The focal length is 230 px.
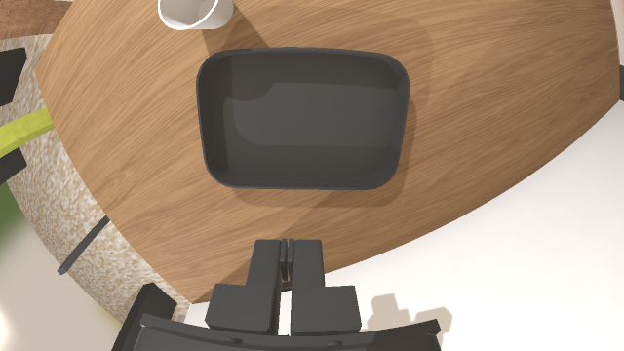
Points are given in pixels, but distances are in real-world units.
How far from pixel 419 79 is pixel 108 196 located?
695mm

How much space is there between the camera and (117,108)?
0.315m

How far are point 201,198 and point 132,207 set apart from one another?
20.3 cm

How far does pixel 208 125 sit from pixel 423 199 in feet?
1.362

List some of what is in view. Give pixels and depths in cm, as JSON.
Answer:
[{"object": "cup", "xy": [194, 13], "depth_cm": 25.0}, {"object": "tray", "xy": [301, 117], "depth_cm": 34.4}]

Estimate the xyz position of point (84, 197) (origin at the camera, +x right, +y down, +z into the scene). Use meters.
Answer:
(-2.050, 0.198, 1.346)

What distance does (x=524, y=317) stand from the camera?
0.671ft

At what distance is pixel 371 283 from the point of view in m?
0.430

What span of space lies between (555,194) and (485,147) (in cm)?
24.7

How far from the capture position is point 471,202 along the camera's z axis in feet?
1.425

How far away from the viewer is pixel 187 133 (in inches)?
13.71

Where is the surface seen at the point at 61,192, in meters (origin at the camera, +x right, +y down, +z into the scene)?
(-2.501, 0.171, 1.316)

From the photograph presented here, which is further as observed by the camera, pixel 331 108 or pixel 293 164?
pixel 293 164

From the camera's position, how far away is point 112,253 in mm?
1643

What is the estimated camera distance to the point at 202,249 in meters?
0.466

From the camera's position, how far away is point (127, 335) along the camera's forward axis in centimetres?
119.7

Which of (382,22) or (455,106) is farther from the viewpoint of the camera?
(455,106)

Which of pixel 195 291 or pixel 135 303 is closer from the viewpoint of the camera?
pixel 195 291
